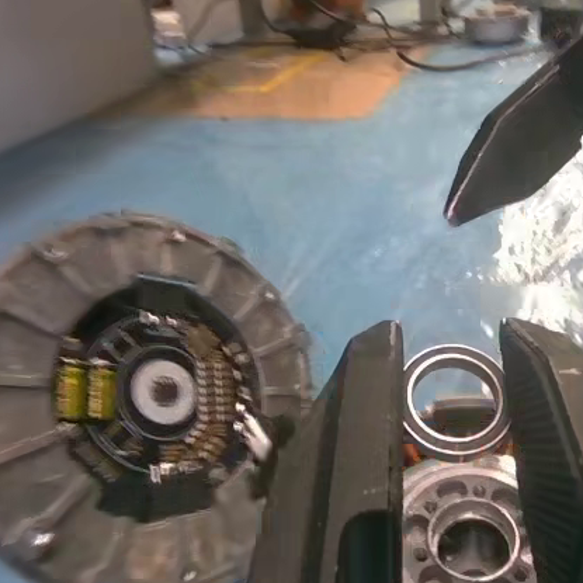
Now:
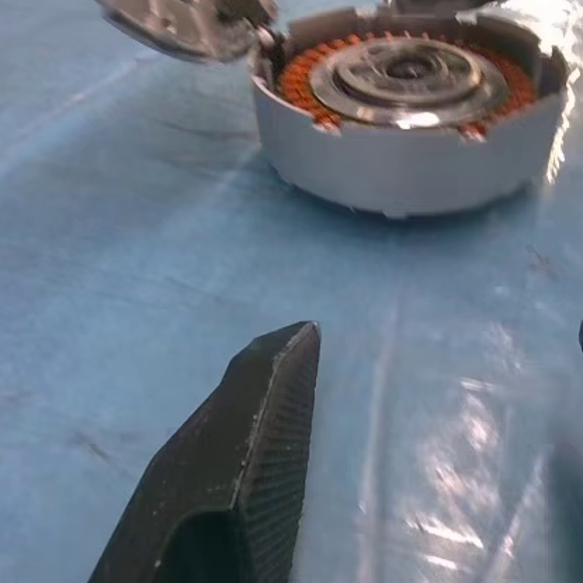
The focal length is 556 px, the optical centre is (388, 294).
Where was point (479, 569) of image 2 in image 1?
out of view
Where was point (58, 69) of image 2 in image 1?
hidden
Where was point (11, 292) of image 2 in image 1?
out of view
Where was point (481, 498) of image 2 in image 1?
out of view
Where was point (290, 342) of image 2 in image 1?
on the gripper
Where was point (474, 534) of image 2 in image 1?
out of view
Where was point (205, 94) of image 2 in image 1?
hidden
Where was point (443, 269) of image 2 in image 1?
out of view
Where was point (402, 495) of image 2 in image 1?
out of view
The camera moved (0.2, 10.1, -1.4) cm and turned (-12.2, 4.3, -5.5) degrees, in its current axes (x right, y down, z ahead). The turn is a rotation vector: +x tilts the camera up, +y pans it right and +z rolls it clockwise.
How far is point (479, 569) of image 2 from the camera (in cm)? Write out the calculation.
Match in image 1: out of view, so can't triangulate
Estimated depth ≈ 9.4 cm
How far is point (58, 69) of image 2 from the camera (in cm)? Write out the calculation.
Match in image 1: hidden, so can't triangulate
Estimated depth ≈ 22.0 cm
